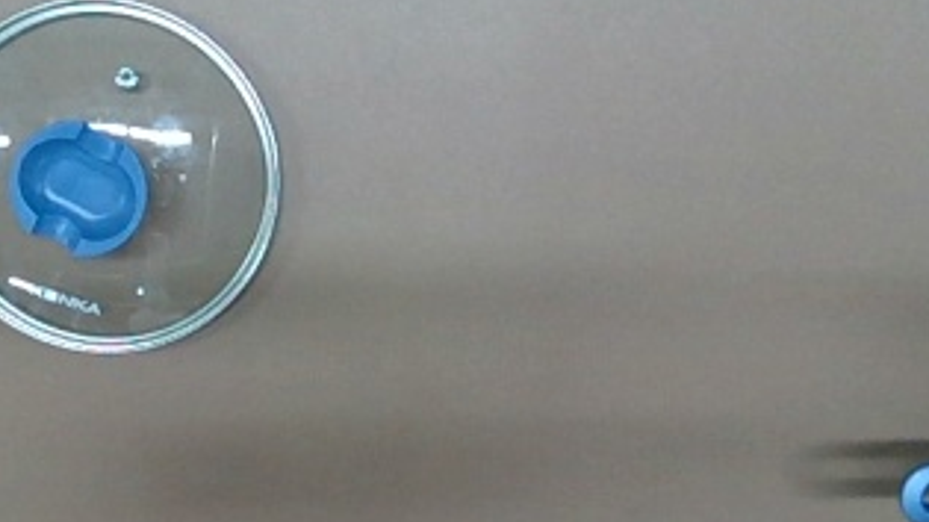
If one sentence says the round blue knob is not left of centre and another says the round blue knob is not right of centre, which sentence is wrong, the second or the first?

the first

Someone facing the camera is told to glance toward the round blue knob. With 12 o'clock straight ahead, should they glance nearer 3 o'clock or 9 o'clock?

3 o'clock

